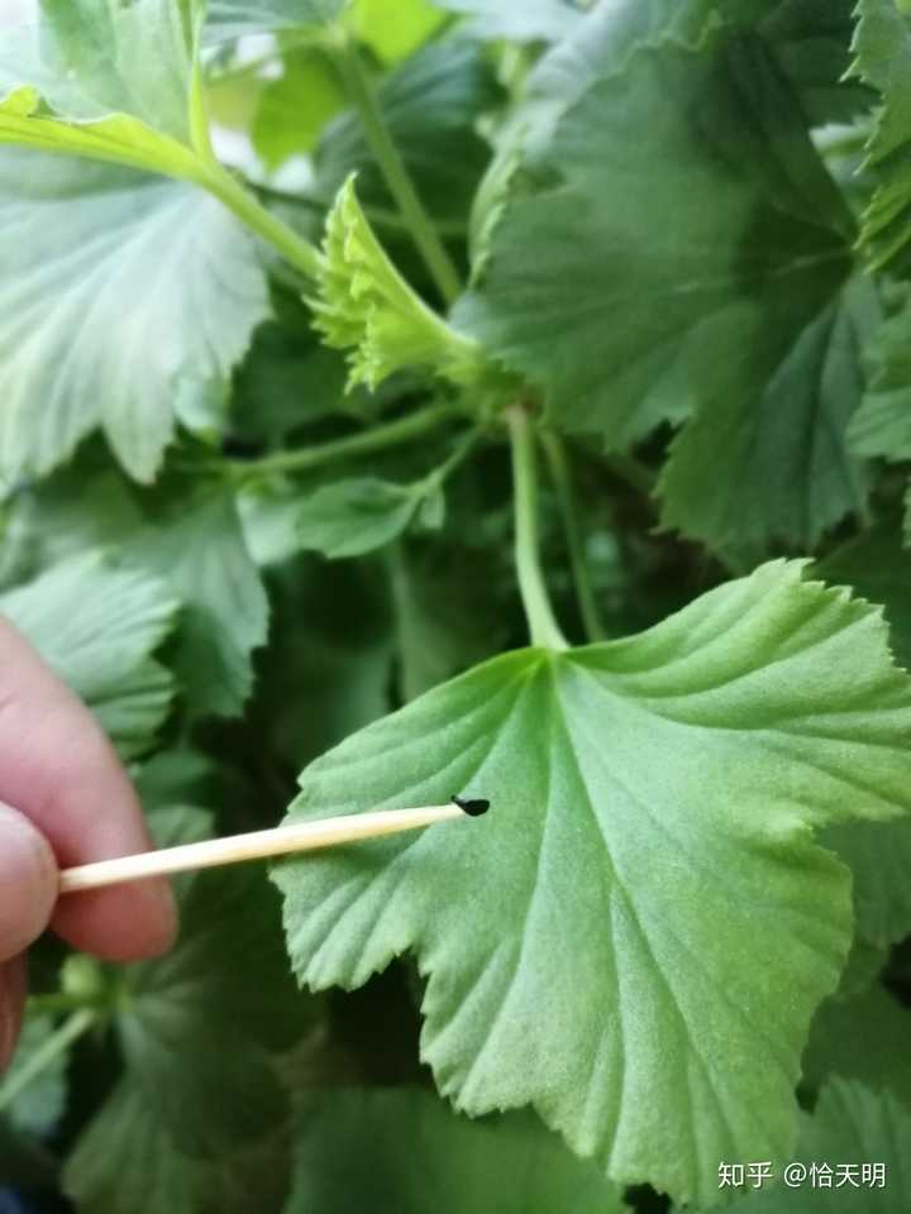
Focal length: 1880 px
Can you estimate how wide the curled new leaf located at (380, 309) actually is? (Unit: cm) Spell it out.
one centimetre
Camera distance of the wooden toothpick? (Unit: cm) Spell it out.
seventeen centimetres
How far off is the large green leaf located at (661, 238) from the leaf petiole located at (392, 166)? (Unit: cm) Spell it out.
four centimetres
